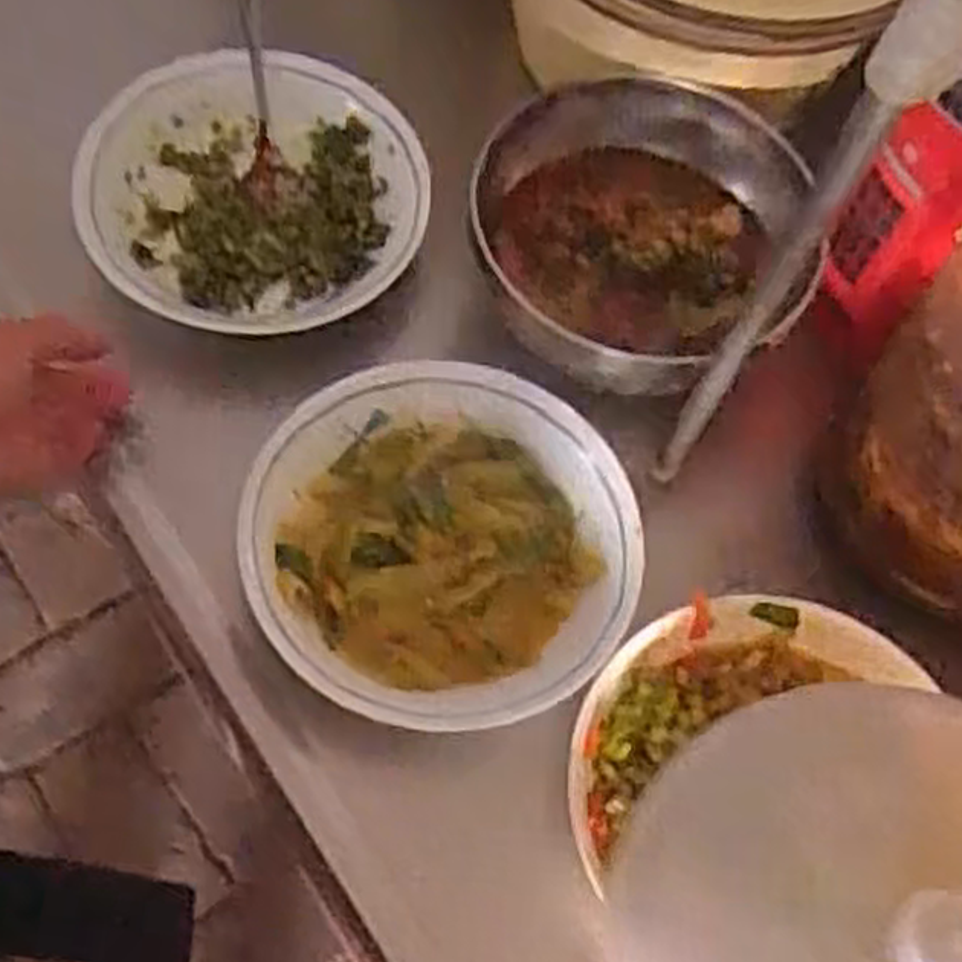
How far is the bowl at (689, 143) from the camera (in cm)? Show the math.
Edge pixels: (476, 254), (823, 256)
Real size ~ 17.2 cm
Size in pixels = sqrt((823 - 476)**2 + (256 - 254)**2) = 347 px
Focal length ~ 1200 px
Depth = focal length * real size / size in pixels = 1200 * 17.2 / 347 = 59.5 cm
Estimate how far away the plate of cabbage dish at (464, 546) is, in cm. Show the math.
Edge pixels: (235, 546), (644, 546)
Real size ~ 18.9 cm
Size in pixels = 644 - 235 = 409 px
Depth = focal length * real size / size in pixels = 1200 * 18.9 / 409 = 55.5 cm
